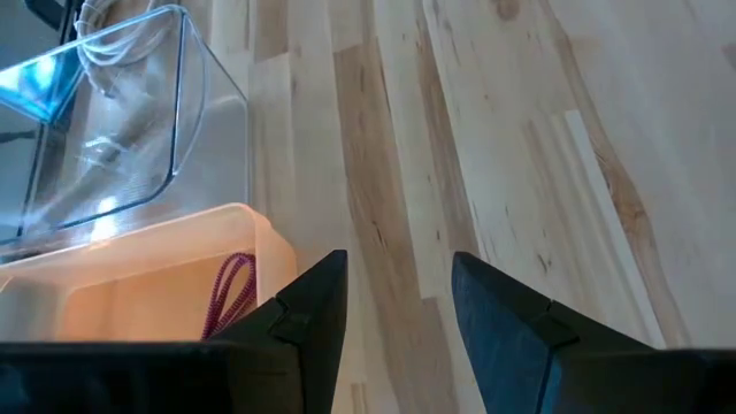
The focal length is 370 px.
The planar move that aligns the end effector with the orange tray at (139, 276) is 8 inches left and 4 inches down.
To be level with the orange tray at (139, 276), the gripper must still advance 7 inches.
